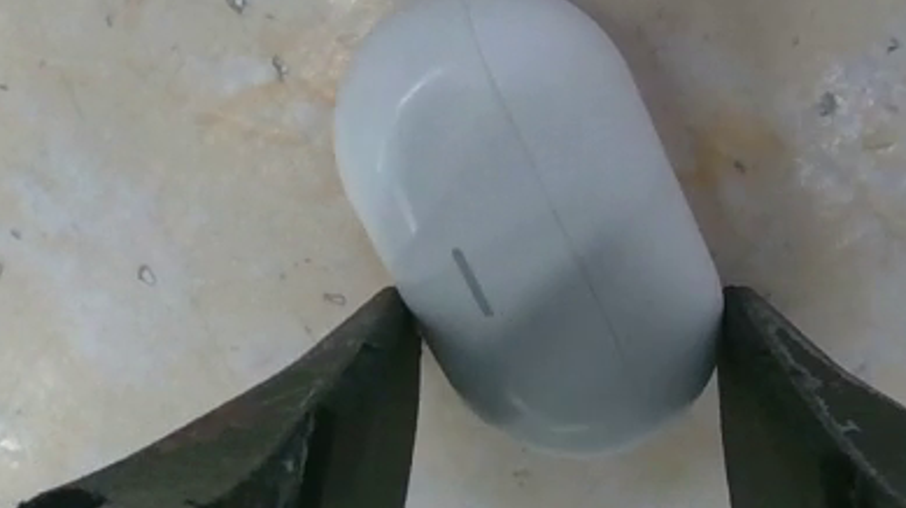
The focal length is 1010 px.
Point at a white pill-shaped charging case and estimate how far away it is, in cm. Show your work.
Pixel: (511, 185)
Endpoints: (396, 283), (663, 149)
Size in pixels = √((663 − 396)² + (283 − 149)²) = 299 px
True size ≈ 3.9 cm
Depth = focal length × true size ÷ size in pixels = 1010 × 3.9 ÷ 299 = 13.2 cm
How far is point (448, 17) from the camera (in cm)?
12.7
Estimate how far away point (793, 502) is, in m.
0.099
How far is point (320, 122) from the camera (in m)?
0.145
